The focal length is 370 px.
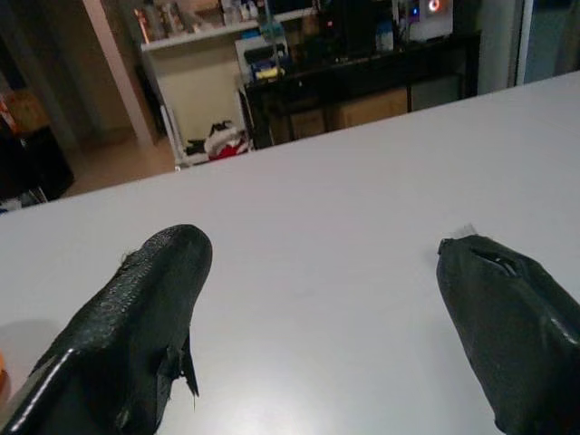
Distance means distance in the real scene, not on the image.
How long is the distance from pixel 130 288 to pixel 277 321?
0.258 metres

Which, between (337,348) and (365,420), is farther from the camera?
(337,348)

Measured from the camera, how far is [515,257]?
76mm

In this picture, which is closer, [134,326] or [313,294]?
[134,326]

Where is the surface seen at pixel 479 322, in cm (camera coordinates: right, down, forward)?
(4.1, 2.3, 8.1)

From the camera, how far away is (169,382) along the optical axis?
75mm

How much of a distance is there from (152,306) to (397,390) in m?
0.215

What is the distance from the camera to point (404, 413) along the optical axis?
221mm

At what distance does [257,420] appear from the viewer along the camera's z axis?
0.785ft

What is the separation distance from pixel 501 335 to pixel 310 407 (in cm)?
19.7

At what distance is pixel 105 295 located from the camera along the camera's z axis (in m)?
0.066

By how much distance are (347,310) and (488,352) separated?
9.30 inches

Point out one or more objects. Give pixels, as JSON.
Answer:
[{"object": "white table", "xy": [335, 181]}]

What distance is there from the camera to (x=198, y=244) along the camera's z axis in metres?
0.093

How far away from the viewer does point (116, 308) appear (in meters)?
0.063

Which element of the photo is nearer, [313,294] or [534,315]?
[534,315]

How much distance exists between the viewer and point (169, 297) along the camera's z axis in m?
0.074

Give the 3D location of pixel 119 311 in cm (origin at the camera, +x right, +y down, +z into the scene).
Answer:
(-2.9, 1.6, 6.2)
